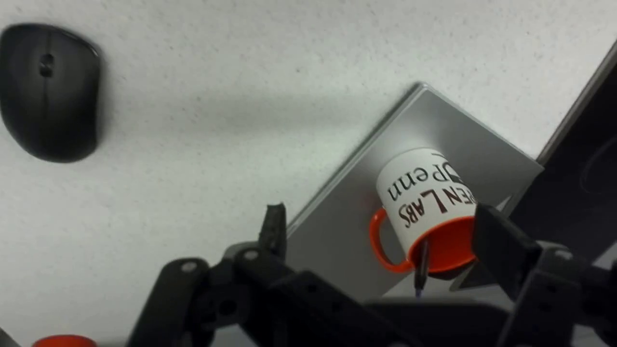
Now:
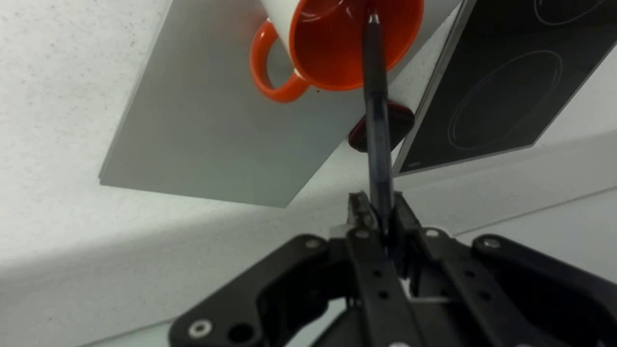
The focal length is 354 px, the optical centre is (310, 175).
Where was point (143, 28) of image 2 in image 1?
[298, 204]
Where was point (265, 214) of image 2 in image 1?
hidden
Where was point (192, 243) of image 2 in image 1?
hidden
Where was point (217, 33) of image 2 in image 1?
[345, 211]
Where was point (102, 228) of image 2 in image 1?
hidden
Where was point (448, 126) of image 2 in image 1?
hidden
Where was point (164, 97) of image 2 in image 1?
[300, 244]
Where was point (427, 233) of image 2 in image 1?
on the gripper
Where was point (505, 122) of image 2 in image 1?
hidden
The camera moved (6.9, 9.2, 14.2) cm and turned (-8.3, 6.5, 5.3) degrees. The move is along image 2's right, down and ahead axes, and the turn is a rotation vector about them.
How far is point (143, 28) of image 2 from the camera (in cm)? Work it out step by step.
Match in image 1: (298, 204)
Lens distortion: small
Without the rotation = (298, 204) rotated by (8.3, -6.5, -5.3) degrees = (258, 156)
Parallax in y = 156 − 28 = 128 px
Pixels from centre = 156 − 175 = -19 px
Depth = (focal length × move down − pixels from centre × move ahead) ÷ parallax = (354 × 9.2 − (-19) × 14.2) ÷ 128 = (3256.8 − (-269.8)) ÷ 128 = 3526.6 ÷ 128 = 27.6 cm
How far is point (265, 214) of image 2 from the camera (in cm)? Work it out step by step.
Match in image 1: hidden, so can't triangulate
Depth ≈ 51.4 cm
